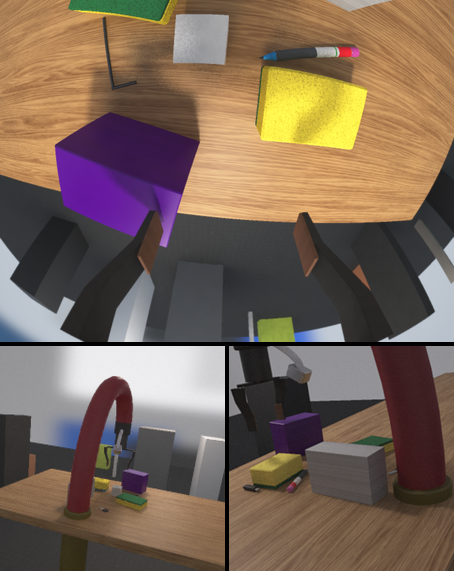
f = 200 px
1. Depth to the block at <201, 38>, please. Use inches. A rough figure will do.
Roughly 4 inches
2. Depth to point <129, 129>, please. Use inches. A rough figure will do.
Roughly 6 inches
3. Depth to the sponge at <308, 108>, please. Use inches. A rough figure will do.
Roughly 5 inches
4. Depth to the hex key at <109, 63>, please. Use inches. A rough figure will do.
Roughly 6 inches
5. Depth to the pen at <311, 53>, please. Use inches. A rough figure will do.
Roughly 5 inches
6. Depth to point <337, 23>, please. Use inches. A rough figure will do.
Roughly 5 inches
